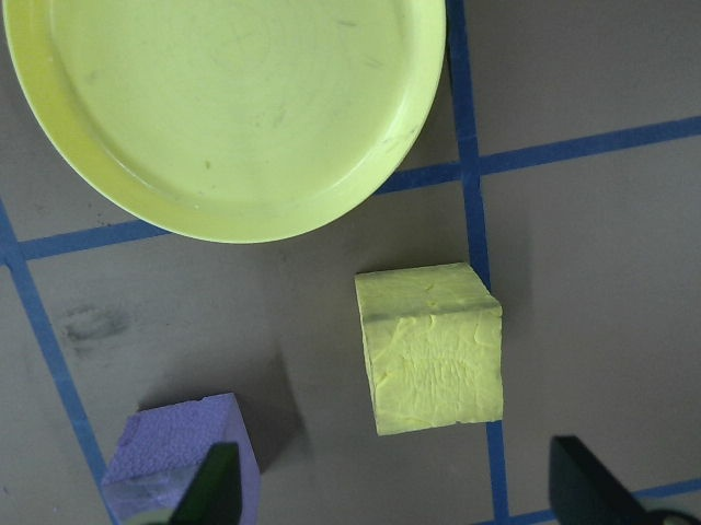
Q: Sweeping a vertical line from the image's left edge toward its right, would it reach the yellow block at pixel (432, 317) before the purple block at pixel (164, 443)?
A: no
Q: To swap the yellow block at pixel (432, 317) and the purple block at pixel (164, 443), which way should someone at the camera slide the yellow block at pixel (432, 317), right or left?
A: left
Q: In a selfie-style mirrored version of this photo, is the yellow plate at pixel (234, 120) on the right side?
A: yes
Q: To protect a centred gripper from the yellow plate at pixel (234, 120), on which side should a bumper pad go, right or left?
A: left
